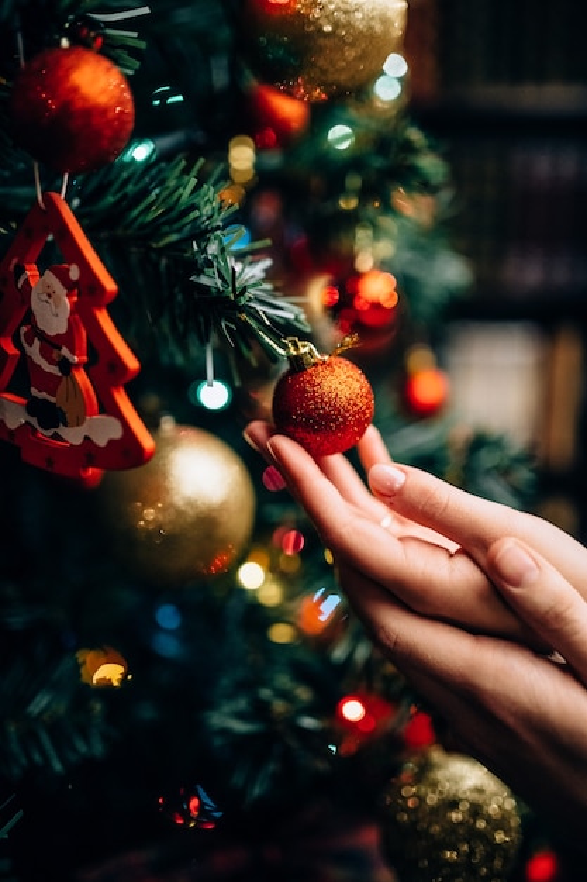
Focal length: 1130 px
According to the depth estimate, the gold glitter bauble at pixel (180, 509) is 0.432 m from the camera.
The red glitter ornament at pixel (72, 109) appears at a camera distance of 0.342 m.
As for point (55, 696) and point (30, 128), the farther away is point (55, 696).
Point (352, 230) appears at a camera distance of 0.547 m.
